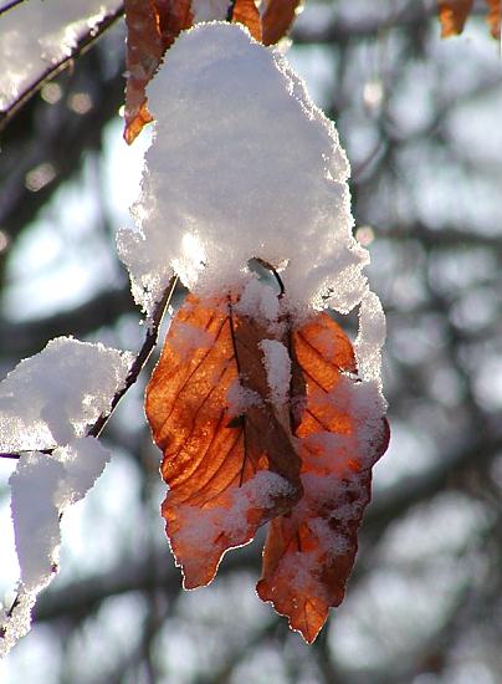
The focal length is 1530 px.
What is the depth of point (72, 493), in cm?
36.7
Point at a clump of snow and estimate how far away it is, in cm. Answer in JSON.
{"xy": [242, 179], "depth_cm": 35.5}
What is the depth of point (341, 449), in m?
0.358
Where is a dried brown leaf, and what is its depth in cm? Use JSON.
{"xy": [218, 435], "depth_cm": 35.6}
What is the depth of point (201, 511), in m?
0.354
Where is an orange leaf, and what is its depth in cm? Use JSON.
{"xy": [324, 483], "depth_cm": 35.7}
